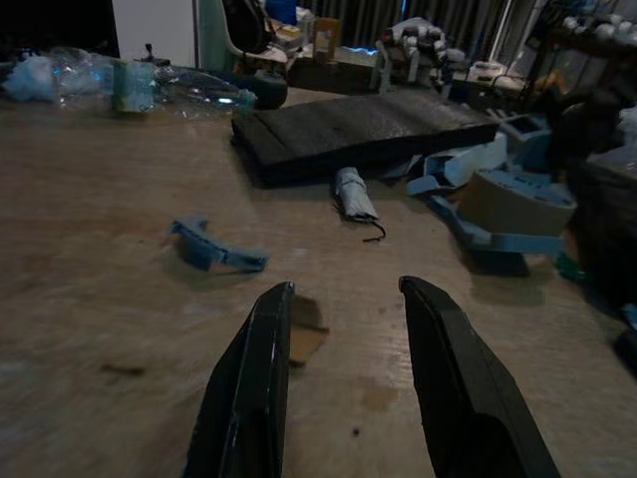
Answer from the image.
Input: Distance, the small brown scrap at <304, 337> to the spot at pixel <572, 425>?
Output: Straight line: 119 mm.
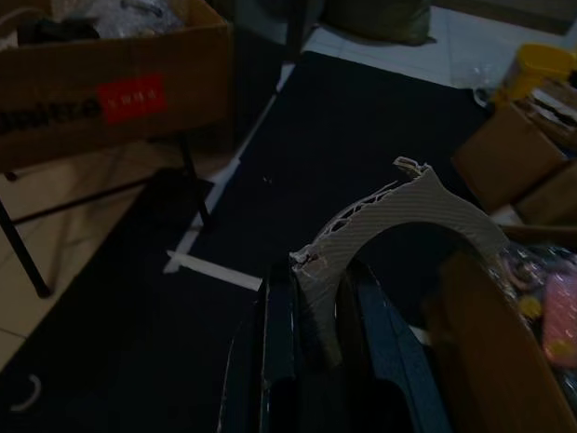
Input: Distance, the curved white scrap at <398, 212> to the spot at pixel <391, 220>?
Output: Straight line: 2 mm.
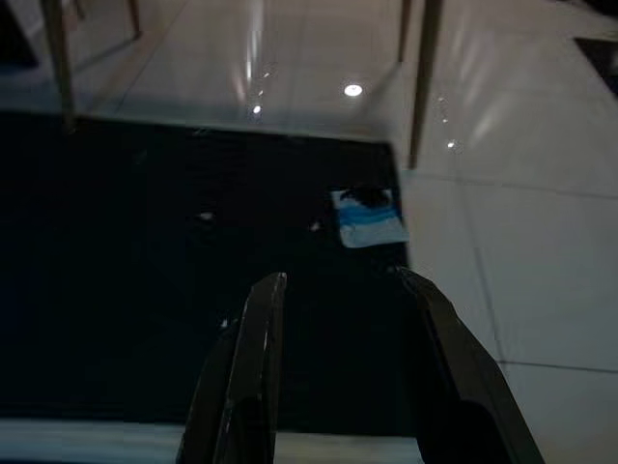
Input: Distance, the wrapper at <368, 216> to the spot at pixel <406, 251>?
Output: Straight line: 134 mm.
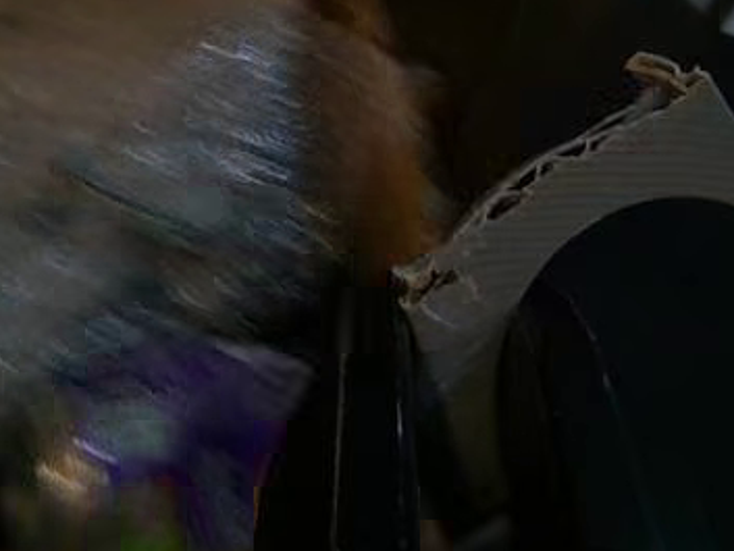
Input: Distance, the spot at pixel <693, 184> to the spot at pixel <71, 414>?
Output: Straight line: 208 mm.
